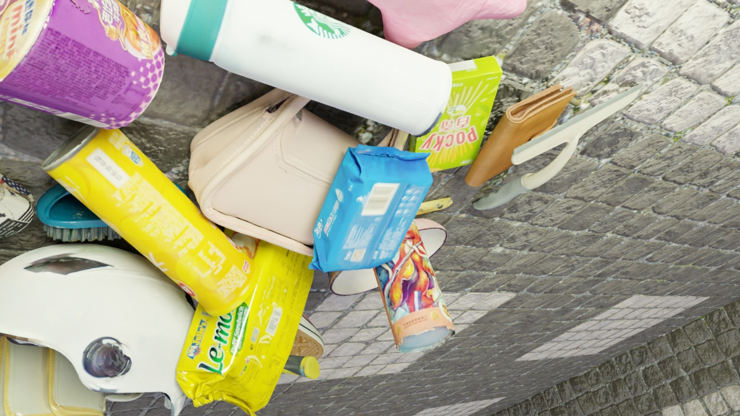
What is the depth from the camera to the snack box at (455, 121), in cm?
59.5
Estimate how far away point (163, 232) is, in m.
0.469
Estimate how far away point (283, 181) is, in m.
0.496
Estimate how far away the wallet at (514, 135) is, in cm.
63.1
